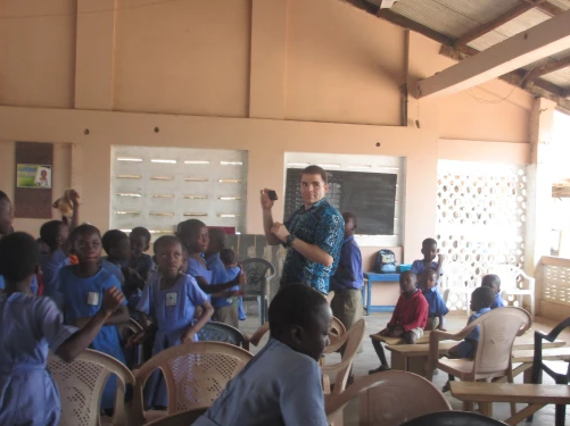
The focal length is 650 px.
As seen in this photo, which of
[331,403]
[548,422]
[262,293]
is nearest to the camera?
[331,403]

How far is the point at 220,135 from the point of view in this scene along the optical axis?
8.83 metres

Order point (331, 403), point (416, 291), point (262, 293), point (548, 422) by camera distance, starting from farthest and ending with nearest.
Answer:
point (262, 293) > point (416, 291) > point (548, 422) > point (331, 403)

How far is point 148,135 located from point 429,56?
4.12 meters

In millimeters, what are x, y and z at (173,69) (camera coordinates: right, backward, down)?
(-1485, -8901, -1917)

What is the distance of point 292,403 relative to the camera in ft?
4.75

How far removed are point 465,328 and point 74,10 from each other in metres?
6.87

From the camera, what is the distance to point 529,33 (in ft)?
21.4

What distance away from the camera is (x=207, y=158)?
8.93m

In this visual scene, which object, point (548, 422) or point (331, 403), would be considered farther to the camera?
point (548, 422)

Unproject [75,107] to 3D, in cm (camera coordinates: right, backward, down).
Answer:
(-269, -863, -136)

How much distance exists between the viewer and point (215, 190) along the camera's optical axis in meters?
8.93

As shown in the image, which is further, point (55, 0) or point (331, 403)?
point (55, 0)

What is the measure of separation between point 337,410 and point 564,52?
285 inches

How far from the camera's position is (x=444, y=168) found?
376 inches

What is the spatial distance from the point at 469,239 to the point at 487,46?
2.75m

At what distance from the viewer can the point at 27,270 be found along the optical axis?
2223 millimetres

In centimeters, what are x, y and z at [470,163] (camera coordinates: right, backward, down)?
(276, -955, -74)

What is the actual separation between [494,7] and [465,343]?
4762mm

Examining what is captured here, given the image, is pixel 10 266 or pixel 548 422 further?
pixel 548 422

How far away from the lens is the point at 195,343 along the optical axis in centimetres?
259

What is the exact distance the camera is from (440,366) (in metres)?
4.37

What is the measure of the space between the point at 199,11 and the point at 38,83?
2.30m
